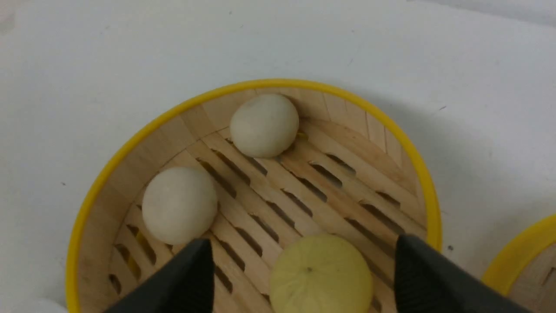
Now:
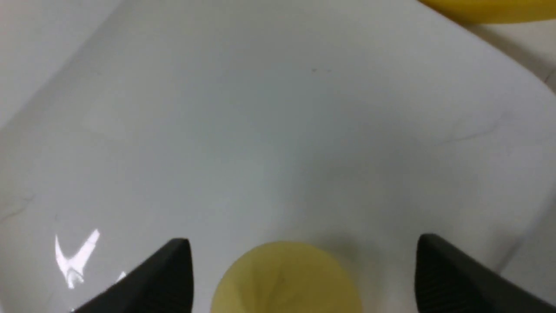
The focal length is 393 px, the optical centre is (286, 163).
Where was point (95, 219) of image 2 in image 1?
out of view
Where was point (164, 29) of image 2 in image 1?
out of view
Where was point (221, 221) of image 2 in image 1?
out of view
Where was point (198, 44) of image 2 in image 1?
out of view
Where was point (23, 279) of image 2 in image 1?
out of view
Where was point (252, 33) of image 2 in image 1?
out of view
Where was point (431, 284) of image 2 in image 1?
on the gripper
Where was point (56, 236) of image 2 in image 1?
out of view
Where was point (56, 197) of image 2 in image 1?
out of view
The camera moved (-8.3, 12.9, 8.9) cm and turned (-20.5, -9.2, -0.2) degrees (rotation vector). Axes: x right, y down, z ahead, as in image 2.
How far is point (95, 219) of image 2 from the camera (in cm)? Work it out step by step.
In image 1: out of view, so can't triangulate
Depth by eye ≈ 21.6 cm
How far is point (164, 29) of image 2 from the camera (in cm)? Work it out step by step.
In image 1: out of view, so can't triangulate
Depth by eye ≈ 24.1 cm
